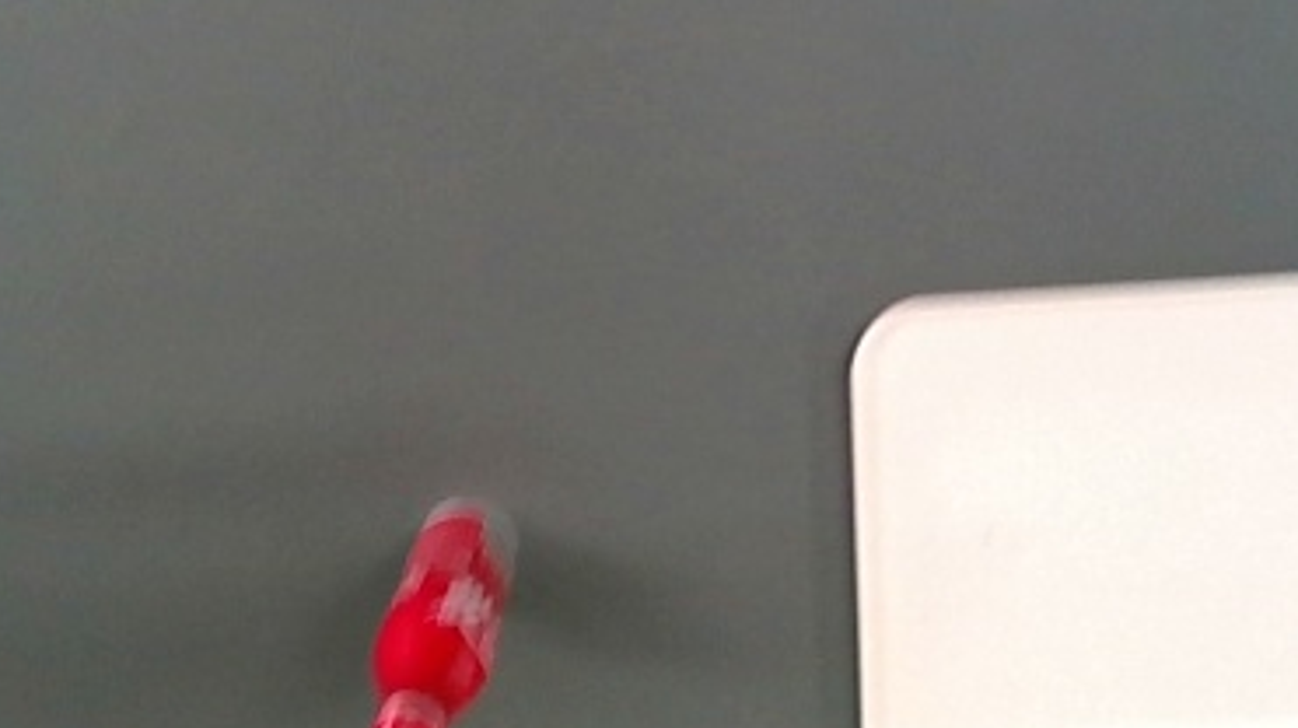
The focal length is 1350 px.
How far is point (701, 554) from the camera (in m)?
0.690
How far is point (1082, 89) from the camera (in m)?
0.628
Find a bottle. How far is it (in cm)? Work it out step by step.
Pixel: (442, 631)
Endpoints: (381, 625), (492, 668)
Size in pixels = √((492 − 381)² + (668 − 625)²) = 119 px
Real size ≈ 5.1 cm
Depth = focal length × real size ÷ size in pixels = 1350 × 5.1 ÷ 119 = 57.9 cm
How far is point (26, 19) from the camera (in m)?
0.617
